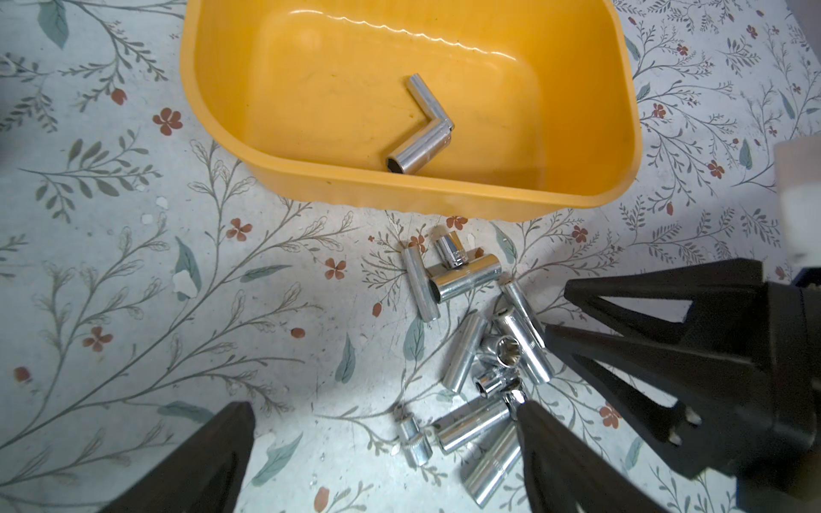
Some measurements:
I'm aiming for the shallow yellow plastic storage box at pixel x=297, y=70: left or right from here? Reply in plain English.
From what I can see, left.
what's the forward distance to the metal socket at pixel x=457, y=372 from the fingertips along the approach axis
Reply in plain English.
I'd say 2.6in.
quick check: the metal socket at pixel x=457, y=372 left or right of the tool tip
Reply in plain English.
The answer is right.
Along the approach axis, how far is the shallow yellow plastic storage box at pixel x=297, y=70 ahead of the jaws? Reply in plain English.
Looks like 6.7in.
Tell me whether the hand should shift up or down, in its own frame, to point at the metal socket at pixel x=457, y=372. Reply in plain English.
Move the gripper down.
